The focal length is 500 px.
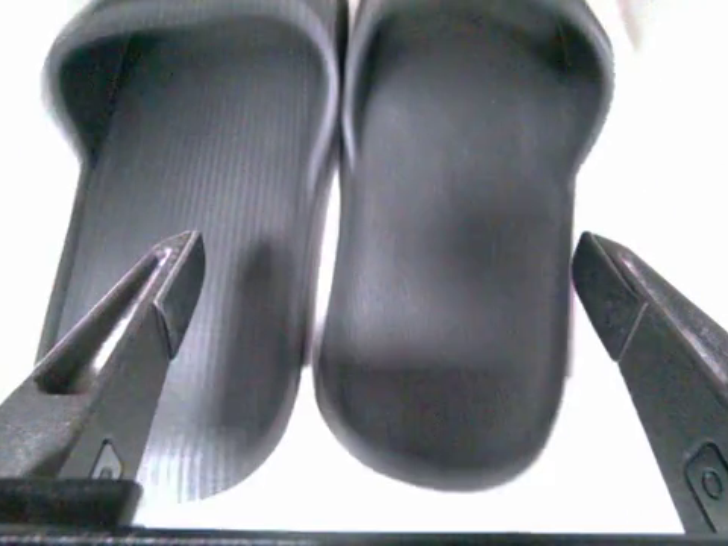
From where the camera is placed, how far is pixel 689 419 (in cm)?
8.3

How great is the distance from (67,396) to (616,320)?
0.337 feet

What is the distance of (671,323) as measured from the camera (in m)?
0.087

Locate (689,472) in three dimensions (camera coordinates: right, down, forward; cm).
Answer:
(5.5, 3.4, 8.4)

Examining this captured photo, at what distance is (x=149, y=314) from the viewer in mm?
93

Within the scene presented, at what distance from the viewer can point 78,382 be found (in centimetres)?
7.9

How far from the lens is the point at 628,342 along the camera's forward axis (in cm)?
10.0

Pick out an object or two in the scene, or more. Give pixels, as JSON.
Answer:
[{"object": "black slippers", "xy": [452, 304]}]

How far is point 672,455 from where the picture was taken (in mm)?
88

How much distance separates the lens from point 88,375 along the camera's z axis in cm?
8.0

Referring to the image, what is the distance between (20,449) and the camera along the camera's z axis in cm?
6.5

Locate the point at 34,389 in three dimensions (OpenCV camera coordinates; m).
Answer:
(-0.049, 0.017, 0.073)
